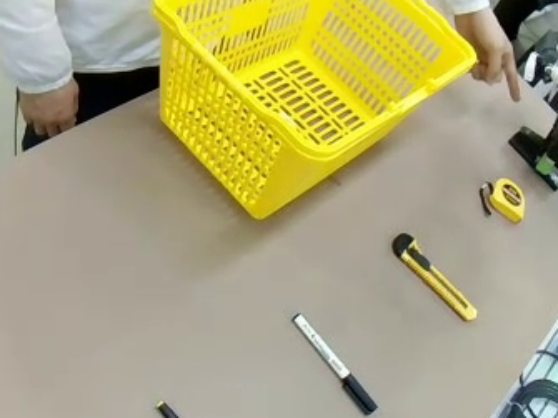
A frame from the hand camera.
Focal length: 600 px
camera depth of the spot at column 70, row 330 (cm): 57.1
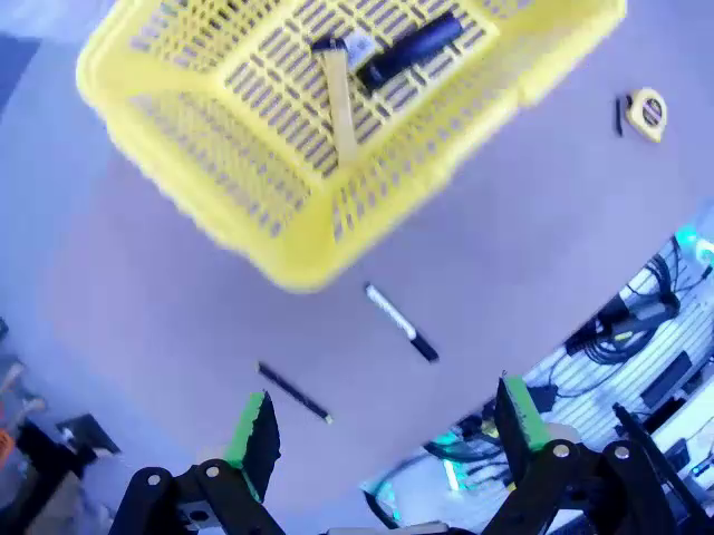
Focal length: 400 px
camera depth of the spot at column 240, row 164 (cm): 32.6
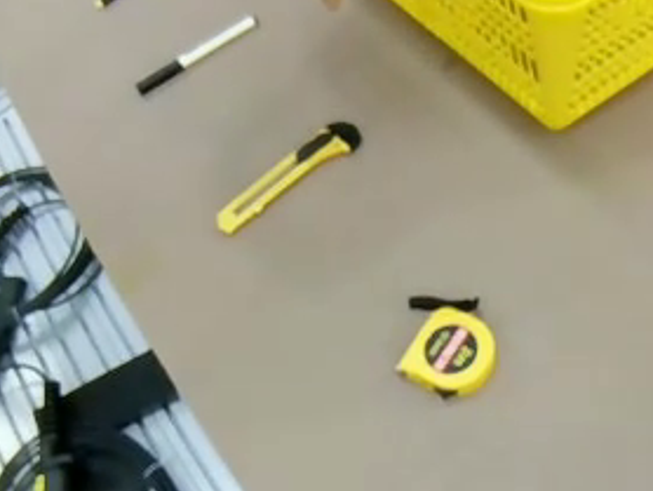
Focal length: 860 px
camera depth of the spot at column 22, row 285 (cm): 96.1
